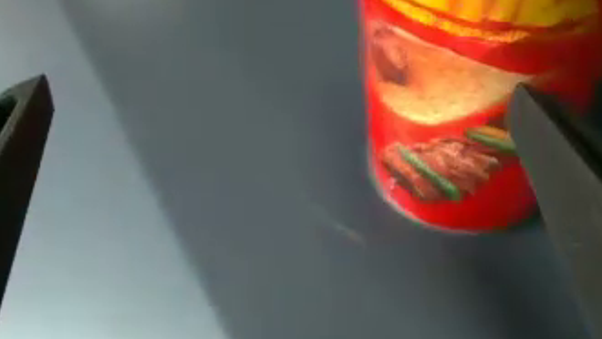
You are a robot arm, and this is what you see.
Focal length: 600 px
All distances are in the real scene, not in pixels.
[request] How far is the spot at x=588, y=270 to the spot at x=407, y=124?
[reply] I get 85 millimeters.
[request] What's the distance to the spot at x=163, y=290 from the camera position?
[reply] It's 233 millimeters away.
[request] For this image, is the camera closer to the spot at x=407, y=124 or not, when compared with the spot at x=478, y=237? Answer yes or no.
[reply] yes
